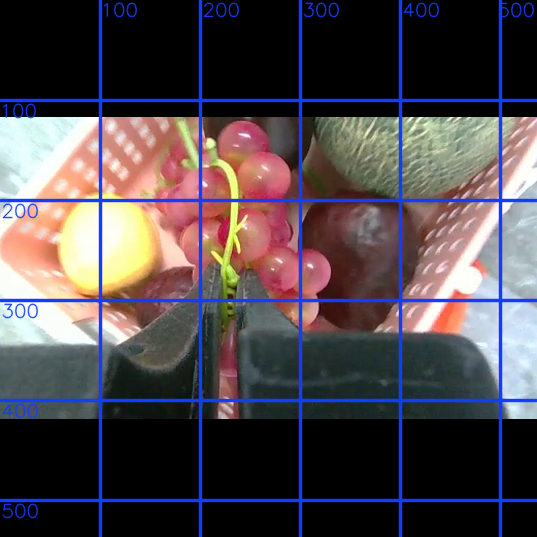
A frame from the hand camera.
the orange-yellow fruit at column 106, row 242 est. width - 2 inches
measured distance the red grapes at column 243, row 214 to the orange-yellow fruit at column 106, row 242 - 5 inches
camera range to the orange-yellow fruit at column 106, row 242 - 9 inches
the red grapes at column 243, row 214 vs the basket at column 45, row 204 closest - the red grapes
